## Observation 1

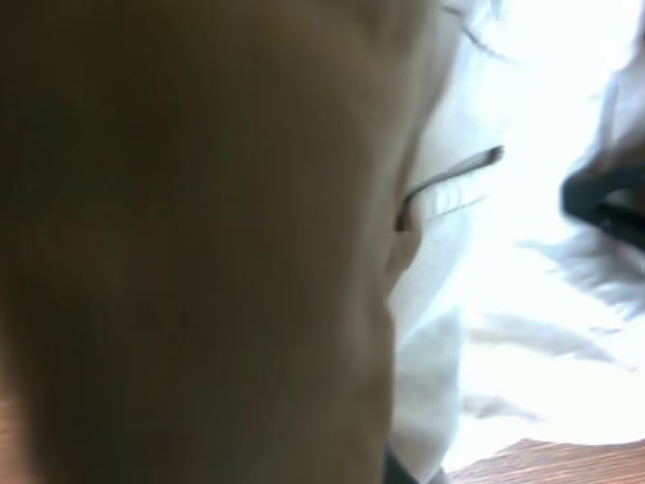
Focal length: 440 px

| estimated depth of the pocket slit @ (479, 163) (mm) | 226 |
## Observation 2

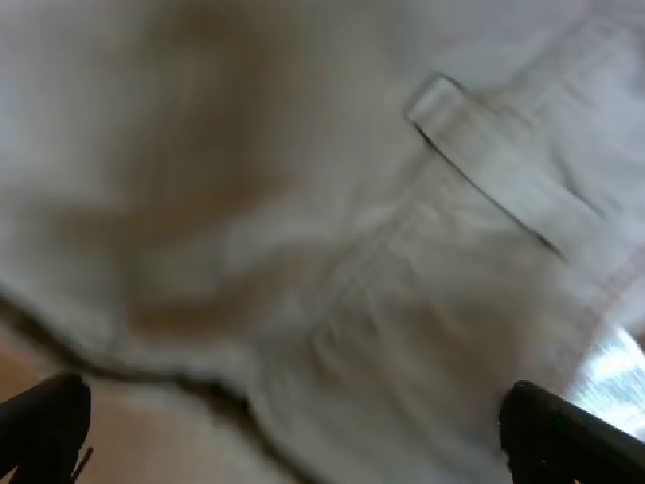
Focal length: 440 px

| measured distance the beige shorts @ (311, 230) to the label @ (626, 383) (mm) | 115 |
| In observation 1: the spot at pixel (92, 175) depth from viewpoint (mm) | 224 |
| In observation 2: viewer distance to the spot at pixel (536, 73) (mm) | 135 |
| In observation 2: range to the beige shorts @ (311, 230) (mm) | 150 |
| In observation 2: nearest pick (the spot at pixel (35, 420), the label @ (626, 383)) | spot at pixel (35, 420) |
